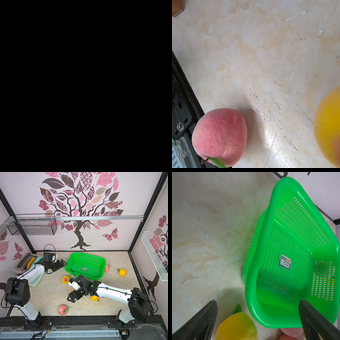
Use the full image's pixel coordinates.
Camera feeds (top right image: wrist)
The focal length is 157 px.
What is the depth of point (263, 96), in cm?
23.6
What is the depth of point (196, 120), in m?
0.306
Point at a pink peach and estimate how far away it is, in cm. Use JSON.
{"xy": [220, 137], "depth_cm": 19.0}
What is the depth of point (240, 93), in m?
0.258
